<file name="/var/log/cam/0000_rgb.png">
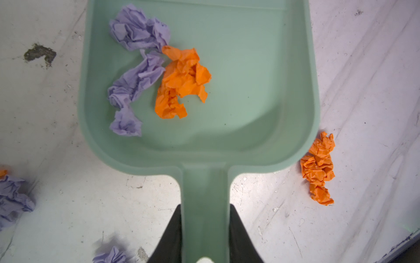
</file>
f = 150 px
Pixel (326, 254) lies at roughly 20.2 cm from the camera.
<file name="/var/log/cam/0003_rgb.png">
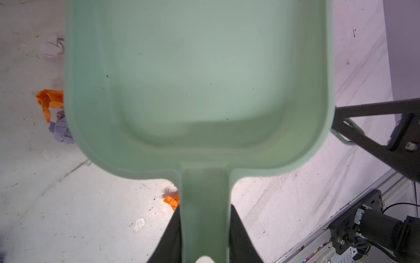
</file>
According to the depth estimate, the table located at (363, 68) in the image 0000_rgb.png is 20.7 cm from the camera.
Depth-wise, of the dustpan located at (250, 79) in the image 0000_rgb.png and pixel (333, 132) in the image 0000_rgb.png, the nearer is the dustpan located at (250, 79) in the image 0000_rgb.png.
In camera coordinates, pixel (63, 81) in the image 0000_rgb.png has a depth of 16.8 cm.
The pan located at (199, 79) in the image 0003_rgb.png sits 9.5 cm from the camera.
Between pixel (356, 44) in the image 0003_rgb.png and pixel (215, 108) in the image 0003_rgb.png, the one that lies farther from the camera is pixel (356, 44) in the image 0003_rgb.png.
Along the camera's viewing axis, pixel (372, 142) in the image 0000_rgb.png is 20.9 cm out.
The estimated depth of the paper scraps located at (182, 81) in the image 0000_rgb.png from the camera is 9.5 cm.
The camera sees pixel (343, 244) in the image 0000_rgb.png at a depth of 20.4 cm.
